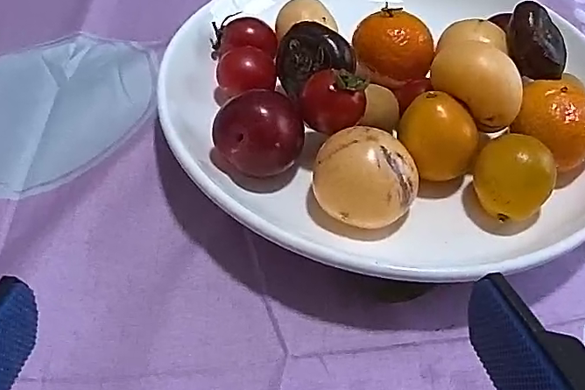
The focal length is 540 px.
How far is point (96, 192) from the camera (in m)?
0.27
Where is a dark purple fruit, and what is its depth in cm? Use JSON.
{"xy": [315, 54], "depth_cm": 26.5}
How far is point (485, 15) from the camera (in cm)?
34.2
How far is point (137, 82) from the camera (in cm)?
33.7
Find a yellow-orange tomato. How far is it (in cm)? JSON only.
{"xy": [512, 175], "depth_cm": 21.0}
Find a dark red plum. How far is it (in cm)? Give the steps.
Location: (257, 131)
Endpoints: (212, 134), (304, 134)
Size in pixels = 304 − 212 = 92 px
Actual size ≈ 4.1 cm
Distance from the camera = focal length × actual size ÷ size in pixels = 540 × 4.1 ÷ 92 = 24.1 cm
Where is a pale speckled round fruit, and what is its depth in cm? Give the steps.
Location: (363, 177)
Endpoints: (312, 174), (419, 184)
Size in pixels = √((419 − 312)² + (184 − 174)²) = 107 px
Actual size ≈ 4.6 cm
Distance from the camera = focal length × actual size ÷ size in pixels = 540 × 4.6 ÷ 107 = 23.2 cm
